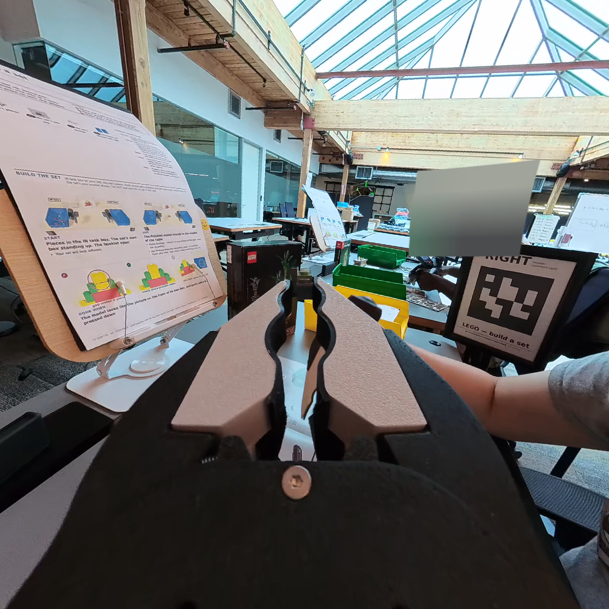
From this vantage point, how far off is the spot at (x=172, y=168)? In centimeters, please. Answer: around 51.1 cm
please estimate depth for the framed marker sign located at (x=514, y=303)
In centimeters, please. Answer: around 66.0 cm
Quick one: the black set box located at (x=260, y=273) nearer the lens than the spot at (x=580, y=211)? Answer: yes
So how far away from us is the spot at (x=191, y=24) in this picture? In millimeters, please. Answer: around 3882 mm
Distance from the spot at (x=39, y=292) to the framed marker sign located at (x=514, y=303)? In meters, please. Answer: around 0.935 m
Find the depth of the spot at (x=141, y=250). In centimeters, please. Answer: around 43.3 cm
